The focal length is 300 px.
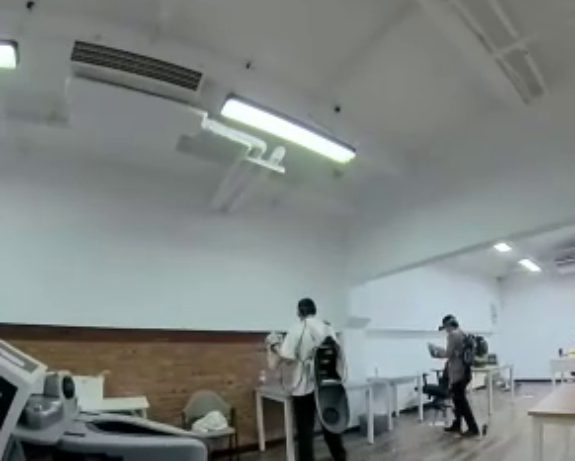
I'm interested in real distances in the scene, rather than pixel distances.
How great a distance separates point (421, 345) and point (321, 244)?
269.7 centimetres

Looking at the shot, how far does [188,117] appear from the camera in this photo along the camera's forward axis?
7.644 ft

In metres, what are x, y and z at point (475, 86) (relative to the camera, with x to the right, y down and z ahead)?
(1.657, -1.481, 2.486)

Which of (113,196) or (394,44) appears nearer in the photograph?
(394,44)

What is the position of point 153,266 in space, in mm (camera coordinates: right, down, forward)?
(-1476, 332, 3269)

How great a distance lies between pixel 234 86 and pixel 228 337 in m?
2.573

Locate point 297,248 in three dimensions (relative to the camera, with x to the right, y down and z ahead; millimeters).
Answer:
(127, 232, 4078)

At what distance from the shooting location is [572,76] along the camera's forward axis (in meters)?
1.995

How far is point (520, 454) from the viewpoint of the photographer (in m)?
1.754

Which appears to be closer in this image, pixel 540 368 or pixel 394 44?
pixel 394 44

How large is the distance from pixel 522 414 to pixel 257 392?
3947 millimetres

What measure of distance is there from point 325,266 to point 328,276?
151mm

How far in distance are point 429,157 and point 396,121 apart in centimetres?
65.1

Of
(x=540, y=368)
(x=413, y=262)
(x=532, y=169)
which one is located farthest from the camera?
(x=540, y=368)

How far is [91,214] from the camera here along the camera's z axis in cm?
316.7

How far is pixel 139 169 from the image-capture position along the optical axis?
3505 mm

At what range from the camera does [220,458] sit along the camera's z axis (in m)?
2.714

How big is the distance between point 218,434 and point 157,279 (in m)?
1.740

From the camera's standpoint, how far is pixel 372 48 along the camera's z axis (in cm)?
239.8

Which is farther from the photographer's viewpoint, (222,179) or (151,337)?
(222,179)

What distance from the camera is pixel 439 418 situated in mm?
3534

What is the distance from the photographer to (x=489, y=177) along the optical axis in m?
2.646

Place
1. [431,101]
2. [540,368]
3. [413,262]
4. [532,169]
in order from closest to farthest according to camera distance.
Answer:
[532,169]
[431,101]
[413,262]
[540,368]
